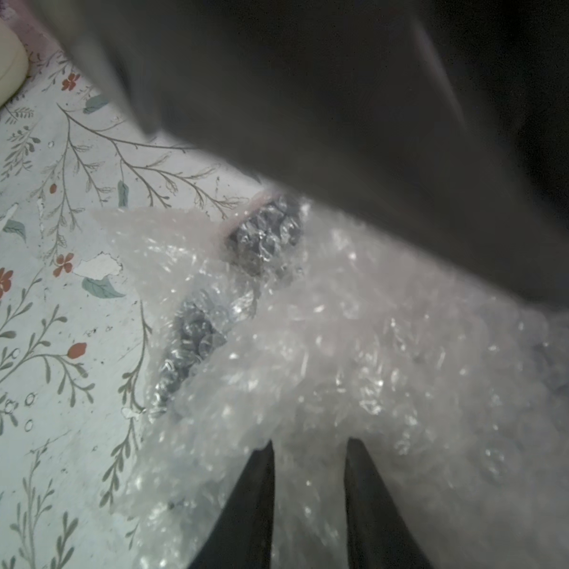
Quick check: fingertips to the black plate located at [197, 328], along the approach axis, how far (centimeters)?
approx. 5.9 centimeters
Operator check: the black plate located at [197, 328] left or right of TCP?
left
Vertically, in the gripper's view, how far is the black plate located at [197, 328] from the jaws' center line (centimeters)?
up 0.3 centimeters
